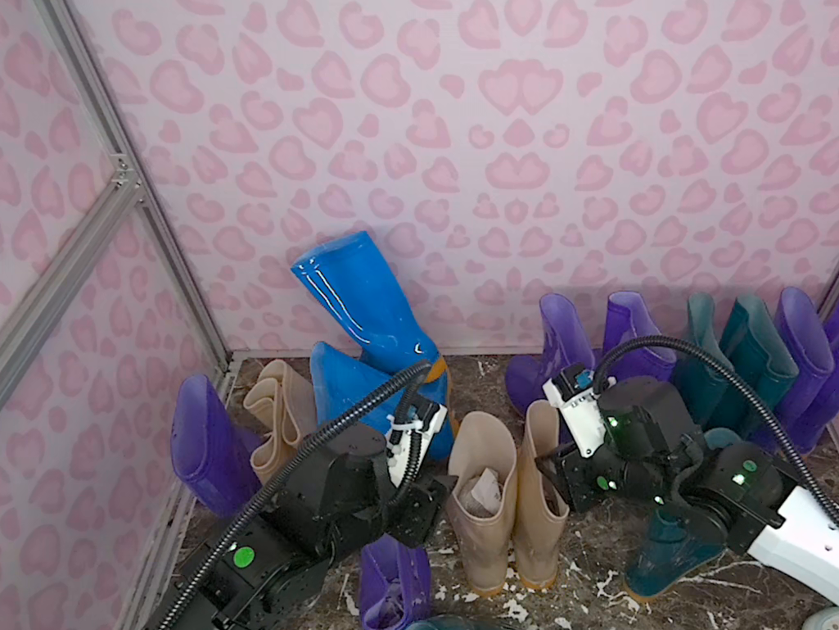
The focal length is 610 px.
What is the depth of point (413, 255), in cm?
110.4
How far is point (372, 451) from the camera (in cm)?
48.7
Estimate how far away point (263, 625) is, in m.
0.452
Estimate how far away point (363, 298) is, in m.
0.998
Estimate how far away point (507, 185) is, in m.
1.003
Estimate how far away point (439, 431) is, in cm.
60.3
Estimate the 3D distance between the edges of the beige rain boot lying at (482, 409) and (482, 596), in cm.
29.1
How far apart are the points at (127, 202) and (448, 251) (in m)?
0.504
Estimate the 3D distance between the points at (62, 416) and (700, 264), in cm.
104.5
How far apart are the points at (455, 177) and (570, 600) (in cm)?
69.0
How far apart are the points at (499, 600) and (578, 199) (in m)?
0.656
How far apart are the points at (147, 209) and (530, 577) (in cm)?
83.8
